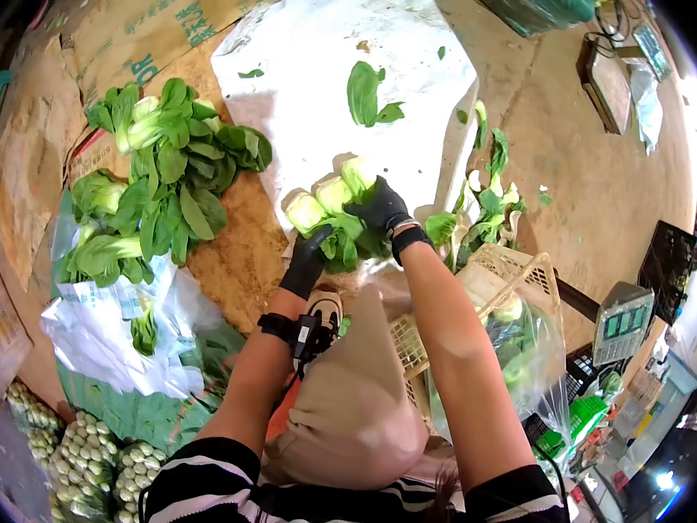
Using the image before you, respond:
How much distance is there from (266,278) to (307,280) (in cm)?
14.2

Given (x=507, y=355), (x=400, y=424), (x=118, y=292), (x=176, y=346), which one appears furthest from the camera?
(x=176, y=346)

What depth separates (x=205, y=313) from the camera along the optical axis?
0.529 metres

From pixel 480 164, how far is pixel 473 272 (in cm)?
26.6

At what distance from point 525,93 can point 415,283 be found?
2.098 feet

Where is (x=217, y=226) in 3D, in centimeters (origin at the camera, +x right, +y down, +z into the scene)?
(-23.8, -6.5, 44.4)

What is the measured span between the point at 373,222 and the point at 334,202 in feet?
0.314

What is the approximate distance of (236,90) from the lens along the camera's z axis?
40.5 centimetres

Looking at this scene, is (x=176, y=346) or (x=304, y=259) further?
(x=176, y=346)

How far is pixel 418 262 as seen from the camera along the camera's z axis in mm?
337

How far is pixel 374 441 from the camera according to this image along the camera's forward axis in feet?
0.569

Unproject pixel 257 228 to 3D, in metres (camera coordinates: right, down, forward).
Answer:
(-0.180, -0.066, 0.507)

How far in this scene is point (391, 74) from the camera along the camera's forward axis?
44.0cm

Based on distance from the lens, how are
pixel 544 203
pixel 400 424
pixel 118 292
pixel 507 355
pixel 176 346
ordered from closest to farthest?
1. pixel 400 424
2. pixel 507 355
3. pixel 118 292
4. pixel 176 346
5. pixel 544 203

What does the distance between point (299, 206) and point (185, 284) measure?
31.1 centimetres

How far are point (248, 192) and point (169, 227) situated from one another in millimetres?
166

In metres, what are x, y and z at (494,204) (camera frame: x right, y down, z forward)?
(0.352, -0.135, 0.565)

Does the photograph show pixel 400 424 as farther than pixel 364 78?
No

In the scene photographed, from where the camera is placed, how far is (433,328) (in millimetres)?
299

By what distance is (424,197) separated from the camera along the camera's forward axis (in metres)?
0.548

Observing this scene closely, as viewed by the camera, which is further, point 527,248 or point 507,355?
point 527,248

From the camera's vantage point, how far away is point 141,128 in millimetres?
320

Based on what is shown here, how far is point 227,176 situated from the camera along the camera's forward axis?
419 mm
